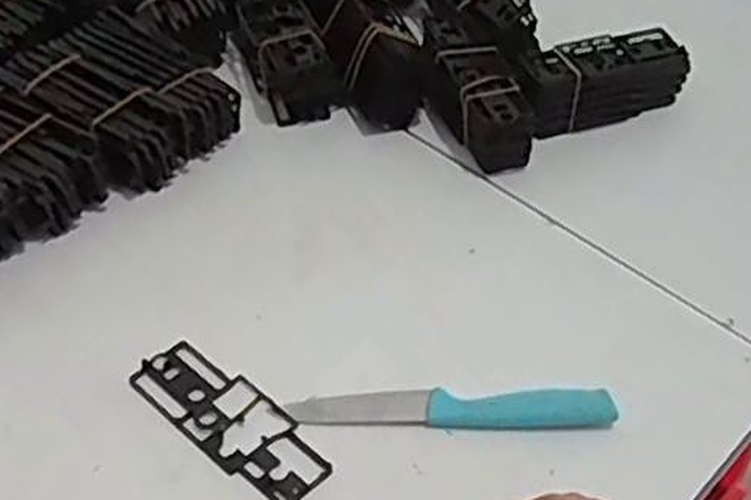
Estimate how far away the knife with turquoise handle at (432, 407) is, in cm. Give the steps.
Edge pixels: (285, 410), (617, 410)
Real size ≈ 17.9 cm
Size in pixels = 617 - 285 = 332 px
Focal length ≈ 910 px
Distance = focal length × real size / size in pixels = 910 × 17.9 / 332 = 49.1 cm
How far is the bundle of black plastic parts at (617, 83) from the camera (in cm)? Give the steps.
Edge pixels: (526, 95), (690, 60)
Real size ≈ 12.0 cm
Size in pixels = √((690 - 526)² + (95 - 60)²) = 168 px
Distance = focal length × real size / size in pixels = 910 × 12.0 / 168 = 65.0 cm
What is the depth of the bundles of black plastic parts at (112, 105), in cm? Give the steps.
Edge pixels: (62, 31), (197, 159)
Real size ≈ 12.3 cm
Size in pixels = √((197 - 62)² + (159 - 31)²) = 186 px
Distance = focal length × real size / size in pixels = 910 × 12.3 / 186 = 60.2 cm
